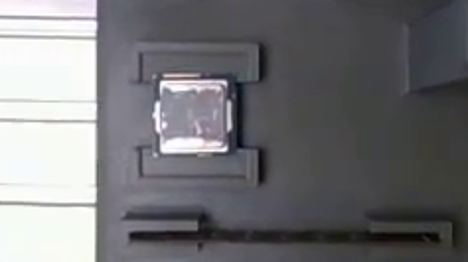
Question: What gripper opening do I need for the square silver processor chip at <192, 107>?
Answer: That'd be about 35 millimetres.

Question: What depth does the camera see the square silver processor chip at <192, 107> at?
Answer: The depth is 347 millimetres.

